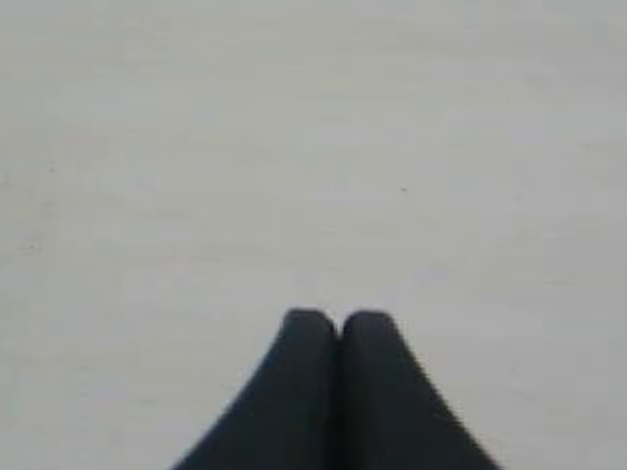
> So how far away from us is the spot at pixel (195, 55) in this picture?
532 millimeters
> Checking: how far is the spot at pixel (61, 336) from my camera right now?
376 millimeters
> Could you estimate how far the spot at pixel (147, 43) is from the camera?
544 millimeters
> I'd like the distance from the camera to the spot at pixel (340, 125).
476 millimeters
> What depth would a depth sensor at the camera report for the spot at pixel (475, 384)?
352 millimeters
